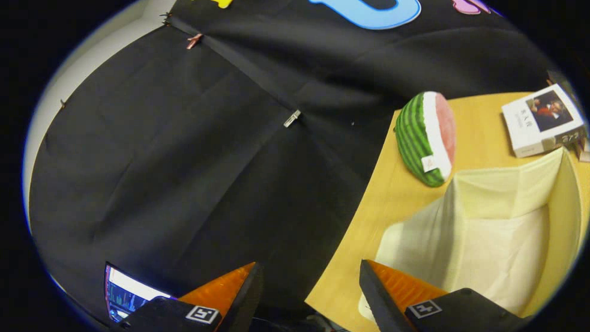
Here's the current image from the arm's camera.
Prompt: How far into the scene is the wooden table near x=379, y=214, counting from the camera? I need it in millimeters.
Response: 491

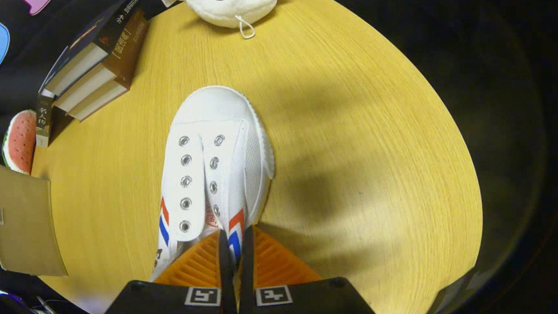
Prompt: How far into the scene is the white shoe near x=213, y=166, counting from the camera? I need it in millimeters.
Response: 146

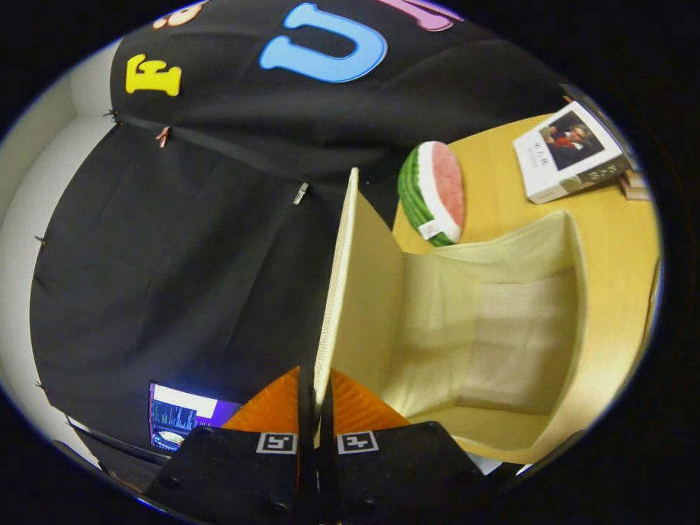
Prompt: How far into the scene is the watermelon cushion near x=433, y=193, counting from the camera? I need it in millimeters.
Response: 479

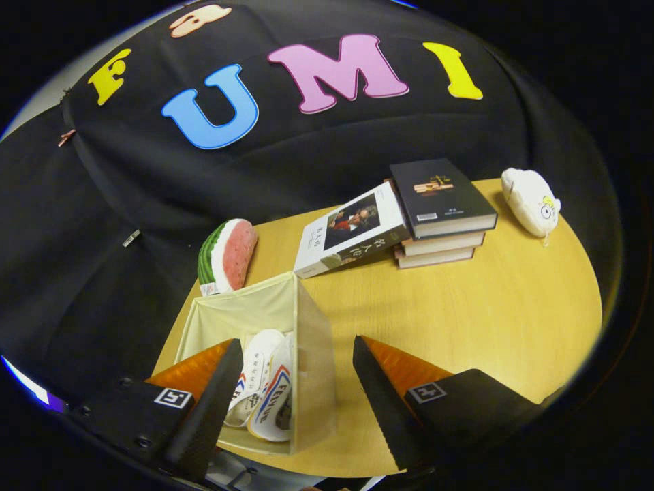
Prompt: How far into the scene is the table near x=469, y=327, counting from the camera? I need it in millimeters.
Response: 311

